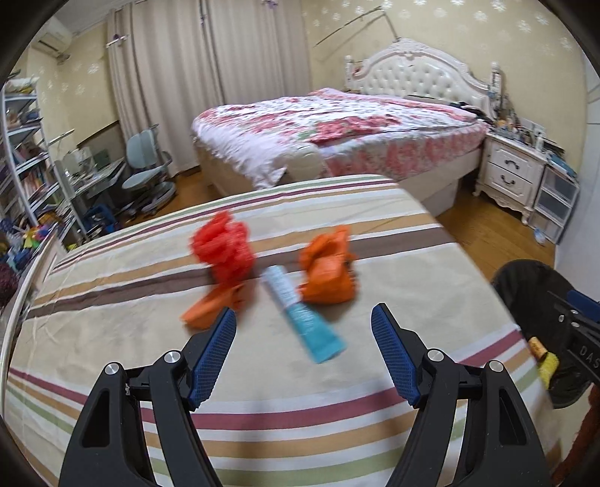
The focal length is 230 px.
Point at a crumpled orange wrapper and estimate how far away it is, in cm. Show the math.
Position in the image: (330, 270)
Endpoints: (323, 233), (328, 305)
Size in pixels = √((328 − 323)² + (305 − 233)²) = 72 px
Actual size ≈ 5.7 cm
Depth = focal length × actual size / size in pixels = 230 × 5.7 / 72 = 18.2 cm
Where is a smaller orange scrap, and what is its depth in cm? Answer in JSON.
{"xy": [206, 307], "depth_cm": 16.9}
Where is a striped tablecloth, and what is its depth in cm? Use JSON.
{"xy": [263, 397], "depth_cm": 13.0}
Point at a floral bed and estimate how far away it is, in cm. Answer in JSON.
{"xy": [338, 127], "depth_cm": 65.3}
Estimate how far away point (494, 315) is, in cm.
14.7
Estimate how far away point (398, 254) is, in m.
0.22
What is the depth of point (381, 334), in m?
0.10
